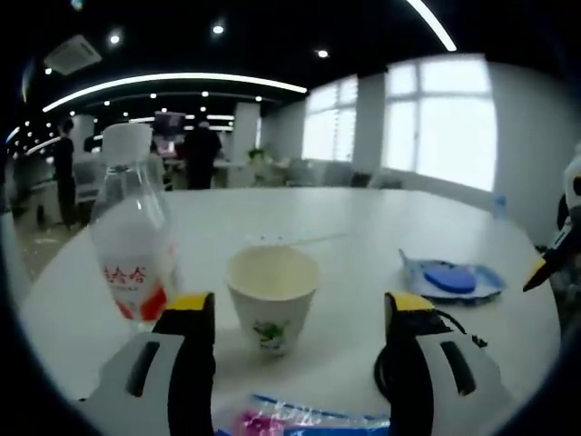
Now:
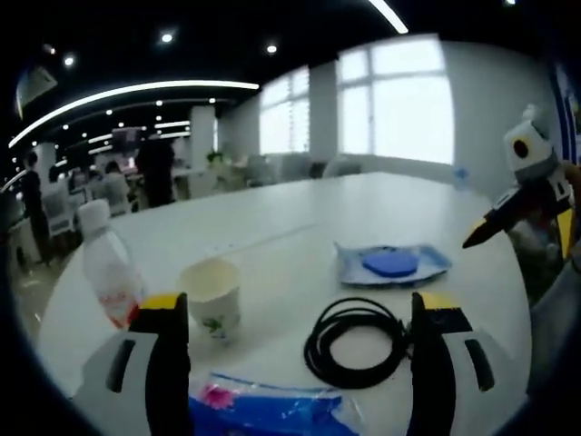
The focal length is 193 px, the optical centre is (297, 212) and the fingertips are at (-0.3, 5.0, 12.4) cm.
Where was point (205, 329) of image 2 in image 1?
[254, 335]
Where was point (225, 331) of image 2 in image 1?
[283, 342]
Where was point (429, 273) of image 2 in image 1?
[487, 293]
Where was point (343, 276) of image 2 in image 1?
[411, 286]
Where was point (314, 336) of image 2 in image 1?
[390, 351]
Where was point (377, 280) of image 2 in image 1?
[442, 294]
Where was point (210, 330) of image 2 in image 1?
[262, 338]
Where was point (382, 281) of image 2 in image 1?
[448, 295]
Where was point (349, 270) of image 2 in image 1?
[414, 280]
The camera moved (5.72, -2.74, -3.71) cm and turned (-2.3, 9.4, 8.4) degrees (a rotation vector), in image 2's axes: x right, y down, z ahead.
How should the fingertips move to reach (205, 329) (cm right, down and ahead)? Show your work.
Same point in image 1: (254, 335)
Lens distortion: too large to triangulate
Depth: about 15.5 cm
Right of the camera: about -9.5 cm
Down from the camera: about 11.9 cm
From the fingertips = (right, down, depth) - fingertips = (-9.5, 11.9, 15.5) - (-0.3, 5.0, 12.4) = (-9.2, 6.9, 3.1) cm
Between the fingers? no
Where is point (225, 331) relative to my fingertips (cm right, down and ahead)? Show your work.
Same point in image 1: (283, 342)
Lens distortion: too large to triangulate
Depth: about 16.0 cm
Right of the camera: about -7.4 cm
Down from the camera: about 12.2 cm
From the fingertips = (right, down, depth) - fingertips = (-7.4, 12.2, 16.0) - (-0.3, 5.0, 12.4) = (-7.1, 7.2, 3.6) cm
Between the fingers? no
